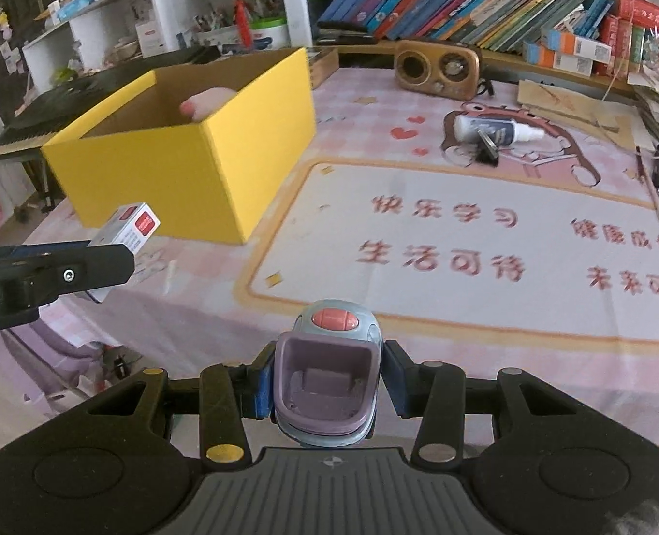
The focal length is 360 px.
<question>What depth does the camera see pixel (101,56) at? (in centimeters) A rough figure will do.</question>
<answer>89</answer>
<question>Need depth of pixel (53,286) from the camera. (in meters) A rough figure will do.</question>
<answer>0.10</answer>
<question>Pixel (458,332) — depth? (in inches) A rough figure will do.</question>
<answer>9</answer>
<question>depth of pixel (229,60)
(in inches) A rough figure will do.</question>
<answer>15</answer>
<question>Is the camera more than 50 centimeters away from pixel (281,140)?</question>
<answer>No</answer>
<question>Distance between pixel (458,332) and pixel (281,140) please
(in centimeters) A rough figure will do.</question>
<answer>25</answer>
